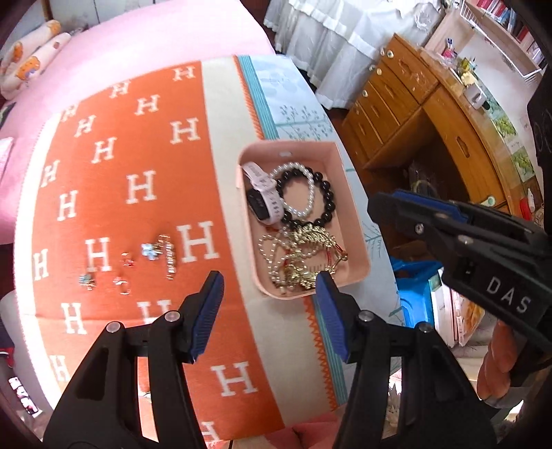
depth of the wooden dresser near (x=431, y=114) relative to the orange H-patterned blanket near (x=138, y=193), how much more
Use cm.
Roughly 40.0cm.
How much distance separates the camera from the pink tray near (x=355, y=221)? Use cm.
Roughly 26.7cm.
I'd like the distance from the camera to point (x=148, y=271). Use cm.
Roughly 25.2cm.
Check: the white watch near (x=262, y=200) nearer than 20cm to camera? (yes/no)
No.
What's the distance to point (x=213, y=103) from the camera position? Use cm.
Roughly 34.8cm.
